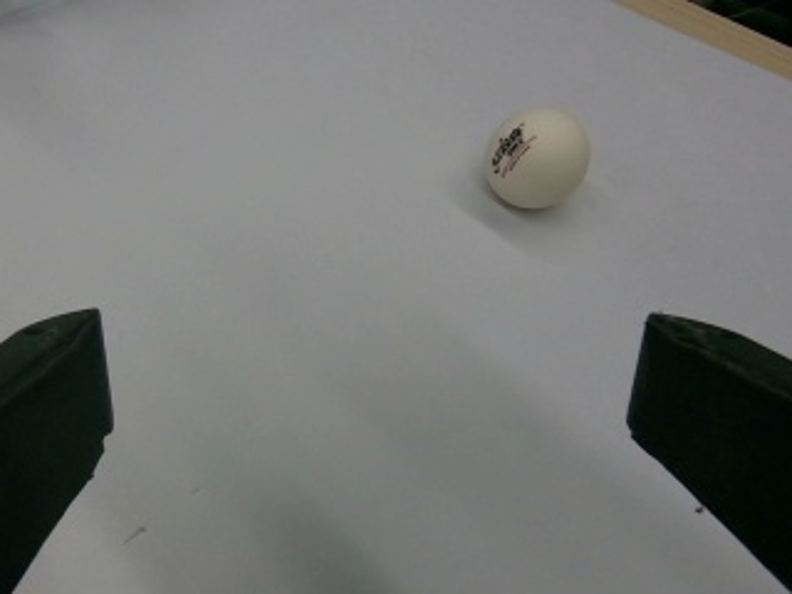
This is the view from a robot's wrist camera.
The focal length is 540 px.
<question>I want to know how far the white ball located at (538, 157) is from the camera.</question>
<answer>Depth: 20.1 centimetres.</answer>
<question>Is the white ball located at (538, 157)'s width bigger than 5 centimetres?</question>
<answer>no</answer>
